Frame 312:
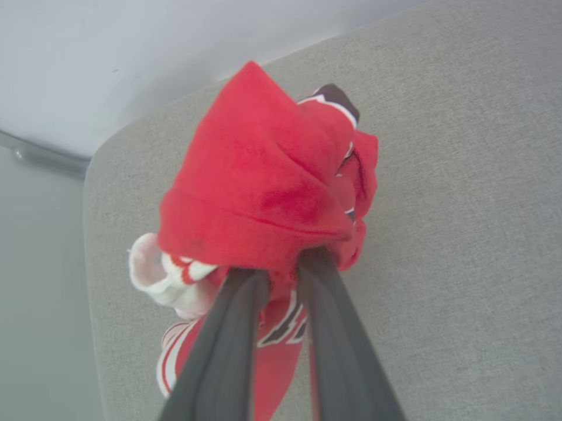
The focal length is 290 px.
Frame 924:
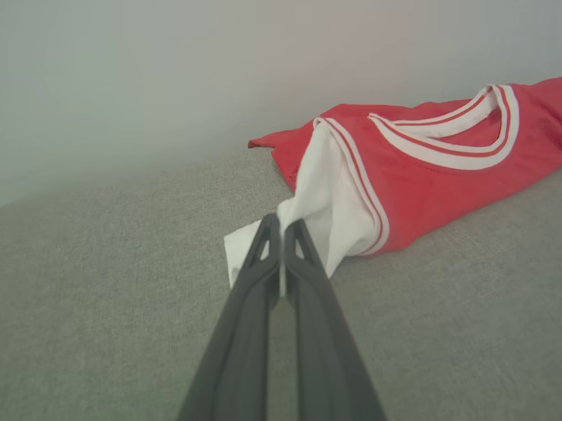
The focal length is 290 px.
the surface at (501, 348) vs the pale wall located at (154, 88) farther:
the pale wall located at (154, 88)
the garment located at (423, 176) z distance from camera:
9 in
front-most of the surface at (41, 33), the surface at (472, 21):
the surface at (41, 33)
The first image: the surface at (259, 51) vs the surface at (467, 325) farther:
the surface at (259, 51)
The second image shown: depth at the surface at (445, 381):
6 in
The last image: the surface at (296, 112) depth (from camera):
18 in
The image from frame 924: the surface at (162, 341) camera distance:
7 in
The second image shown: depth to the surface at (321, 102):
18 in
